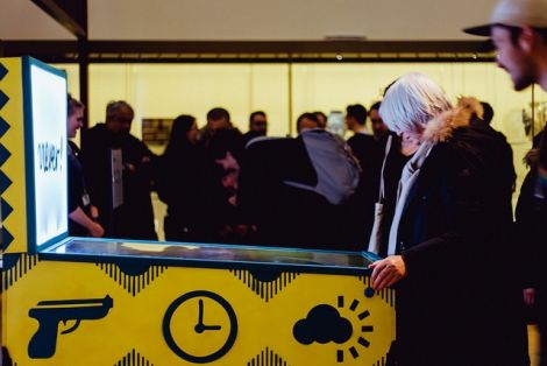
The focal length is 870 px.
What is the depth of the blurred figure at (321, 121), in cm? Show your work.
Endpoints: (317, 111), (325, 128)
True size ≈ 17.8 cm
Size in pixels = √((325 - 317)² + (128 - 111)²) = 19 px
Depth = focal length × true size / size in pixels = 870 × 17.8 / 19 = 815.1 cm
